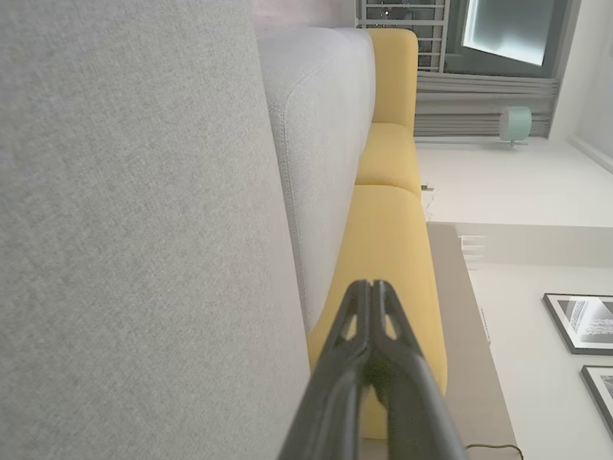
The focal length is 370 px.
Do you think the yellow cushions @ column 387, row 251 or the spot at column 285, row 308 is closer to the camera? The spot at column 285, row 308.
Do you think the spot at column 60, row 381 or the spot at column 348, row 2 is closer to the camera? The spot at column 60, row 381.
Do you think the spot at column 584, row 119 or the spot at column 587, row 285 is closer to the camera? The spot at column 587, row 285.
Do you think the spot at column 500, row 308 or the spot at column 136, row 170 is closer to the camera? The spot at column 136, row 170.
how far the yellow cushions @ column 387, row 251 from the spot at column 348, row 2 10.3ft.
